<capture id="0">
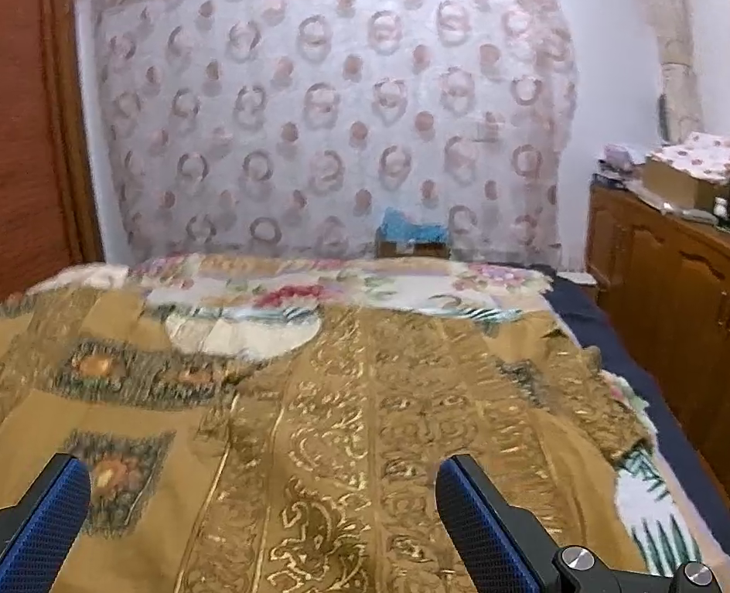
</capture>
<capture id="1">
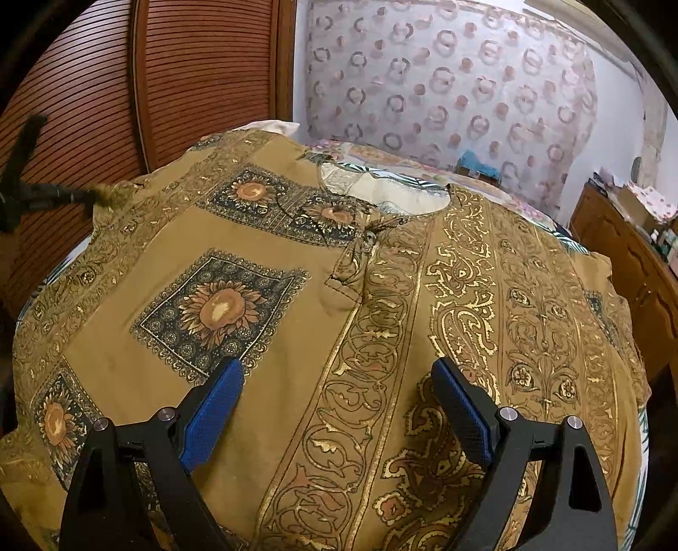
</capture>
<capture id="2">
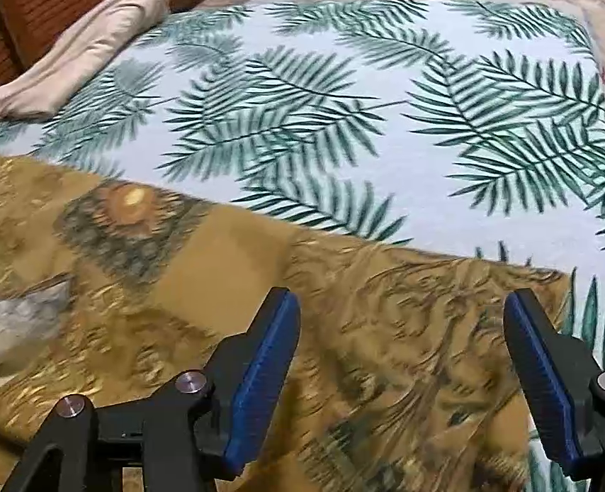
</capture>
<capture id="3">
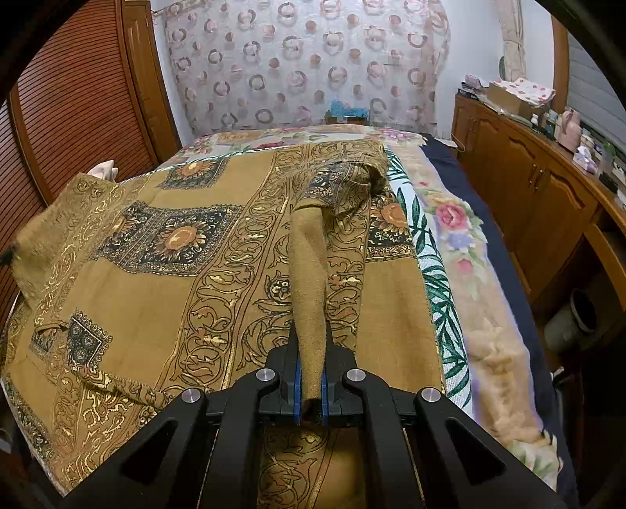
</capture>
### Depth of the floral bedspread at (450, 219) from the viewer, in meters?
0.625 meters, roughly.

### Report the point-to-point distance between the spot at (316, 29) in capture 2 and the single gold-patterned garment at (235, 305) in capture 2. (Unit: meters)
0.284 meters or so.

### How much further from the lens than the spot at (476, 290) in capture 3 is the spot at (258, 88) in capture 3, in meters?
Around 1.079 meters deeper.

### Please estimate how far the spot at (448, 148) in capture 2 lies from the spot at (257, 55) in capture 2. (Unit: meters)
Somewhere around 0.199 meters.

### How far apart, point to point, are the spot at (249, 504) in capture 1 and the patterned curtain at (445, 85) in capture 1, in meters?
Approximately 2.121 meters.

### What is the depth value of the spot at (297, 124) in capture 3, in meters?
1.778 meters.

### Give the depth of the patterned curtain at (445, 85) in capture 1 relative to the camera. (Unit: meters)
Roughly 1.322 meters.

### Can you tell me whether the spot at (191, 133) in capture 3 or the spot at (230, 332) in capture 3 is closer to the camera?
Looks like the spot at (230, 332) in capture 3.

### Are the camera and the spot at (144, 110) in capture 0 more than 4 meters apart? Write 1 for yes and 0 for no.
0

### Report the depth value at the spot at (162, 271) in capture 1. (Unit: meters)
Roughly 0.194 meters.

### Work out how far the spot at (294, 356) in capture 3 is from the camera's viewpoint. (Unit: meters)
Somewhere near 0.091 meters.

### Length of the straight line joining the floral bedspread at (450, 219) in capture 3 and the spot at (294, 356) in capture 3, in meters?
Roughly 0.698 meters in a straight line.

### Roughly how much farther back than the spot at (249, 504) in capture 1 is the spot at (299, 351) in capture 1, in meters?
Close to 0.067 meters.

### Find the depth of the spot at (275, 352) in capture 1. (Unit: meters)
Estimated at 0.156 meters.

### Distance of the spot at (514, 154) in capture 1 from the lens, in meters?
Around 1.394 meters.

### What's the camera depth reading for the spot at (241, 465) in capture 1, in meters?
It's about 0.106 meters away.

